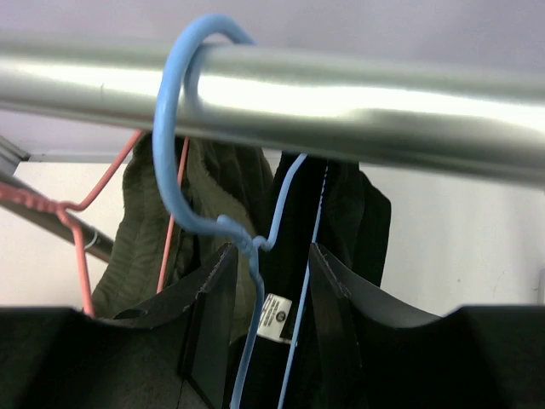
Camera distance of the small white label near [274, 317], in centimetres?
24.4 cm.
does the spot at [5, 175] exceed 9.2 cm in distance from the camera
Yes.
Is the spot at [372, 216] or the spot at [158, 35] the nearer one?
The spot at [158, 35].
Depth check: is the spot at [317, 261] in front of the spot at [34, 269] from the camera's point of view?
Yes.
